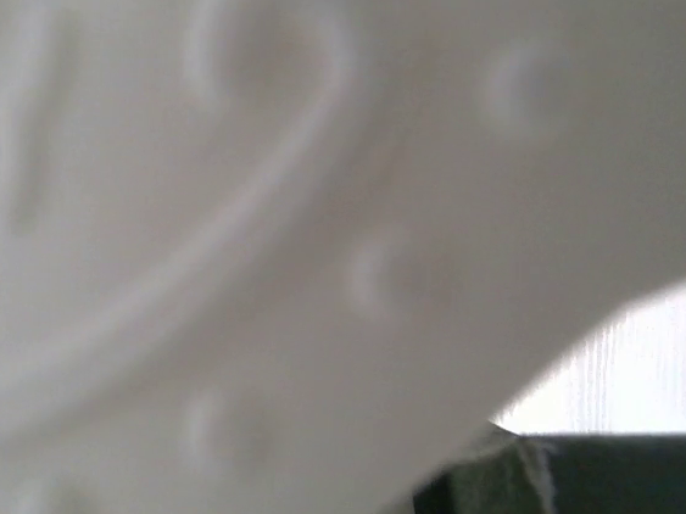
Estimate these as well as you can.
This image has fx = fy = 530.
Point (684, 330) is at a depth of 23.2 cm.
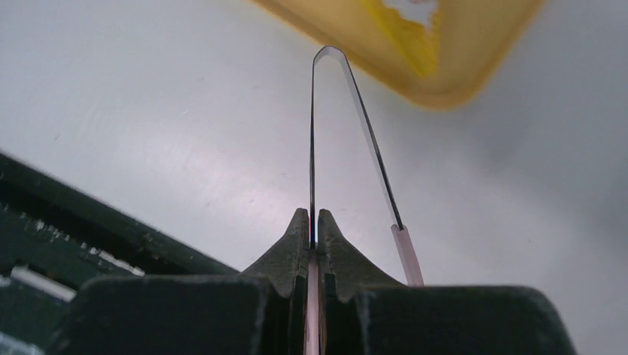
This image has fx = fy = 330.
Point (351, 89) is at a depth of 22.1 cm.
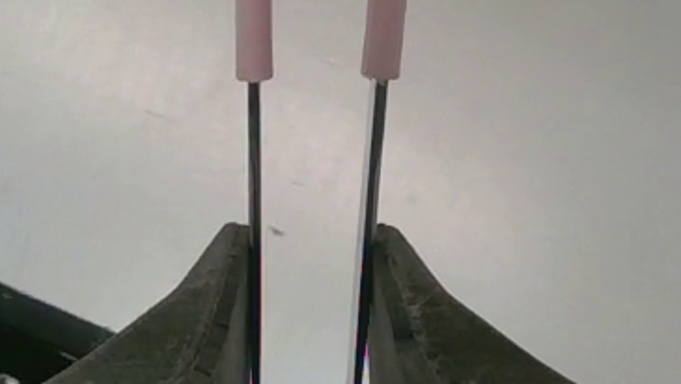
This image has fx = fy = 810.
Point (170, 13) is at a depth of 24.0 cm.
